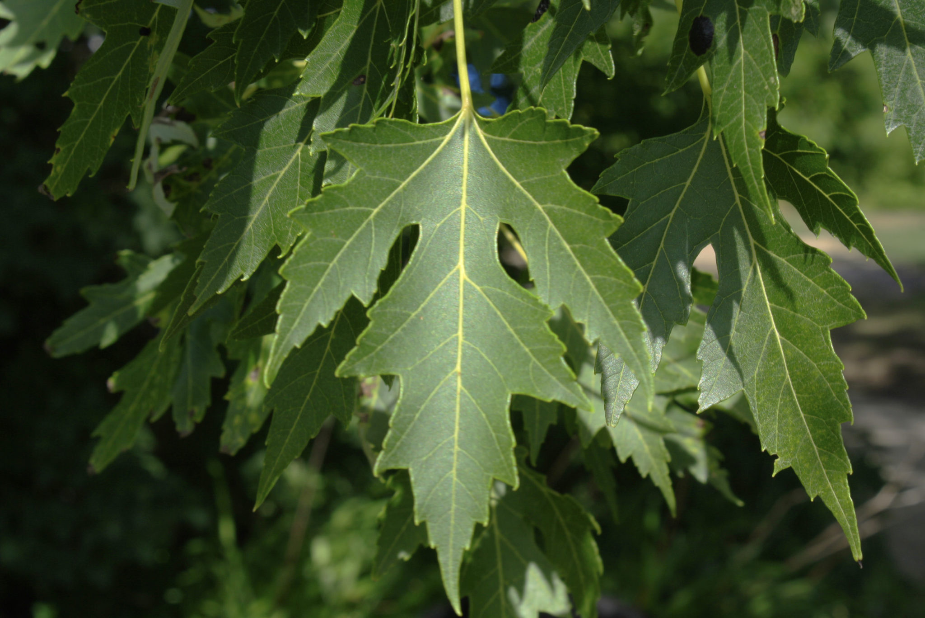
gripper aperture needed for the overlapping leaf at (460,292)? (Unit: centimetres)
My estimate is 8.5 centimetres.

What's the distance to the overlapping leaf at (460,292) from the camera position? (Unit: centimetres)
I'd estimate 21.4 centimetres.

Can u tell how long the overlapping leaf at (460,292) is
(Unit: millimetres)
Roughly 120 millimetres at its longest.

